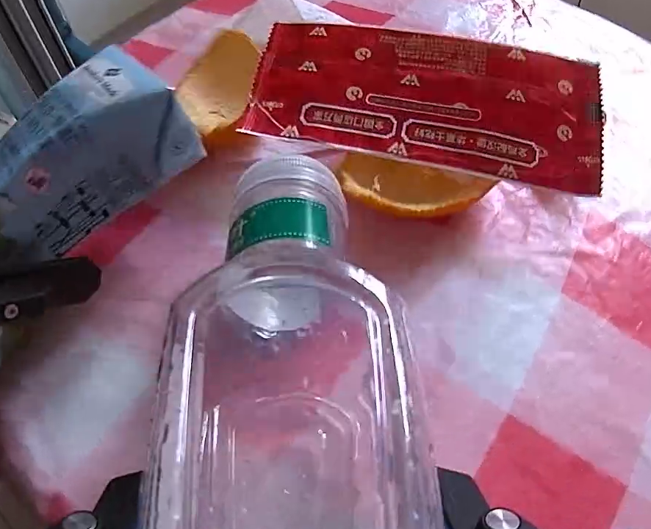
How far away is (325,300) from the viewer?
0.11m

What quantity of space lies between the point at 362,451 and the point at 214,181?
0.493ft

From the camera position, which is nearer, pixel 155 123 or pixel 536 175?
pixel 155 123

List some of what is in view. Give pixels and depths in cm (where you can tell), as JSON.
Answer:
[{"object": "clear plastic bottle", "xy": [292, 458]}, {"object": "carton", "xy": [71, 156], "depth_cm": 12.0}]

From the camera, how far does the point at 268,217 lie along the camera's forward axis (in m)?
0.13

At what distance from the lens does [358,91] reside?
176 millimetres

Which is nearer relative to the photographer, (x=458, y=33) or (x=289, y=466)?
(x=289, y=466)

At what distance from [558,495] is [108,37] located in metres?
1.43

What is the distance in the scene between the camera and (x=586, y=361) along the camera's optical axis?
0.14 metres

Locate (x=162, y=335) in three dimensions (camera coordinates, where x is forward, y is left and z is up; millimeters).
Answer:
(159, 61, -26)

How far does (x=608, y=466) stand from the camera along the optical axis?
0.12 metres

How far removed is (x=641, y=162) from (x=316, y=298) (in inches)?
8.36

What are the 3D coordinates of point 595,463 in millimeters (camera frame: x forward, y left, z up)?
(123, -94, -64)

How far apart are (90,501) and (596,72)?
0.834ft

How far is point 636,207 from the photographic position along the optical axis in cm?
18.6

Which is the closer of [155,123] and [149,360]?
[155,123]

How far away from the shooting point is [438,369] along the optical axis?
0.15m

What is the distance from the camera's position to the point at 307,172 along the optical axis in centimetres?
13.8
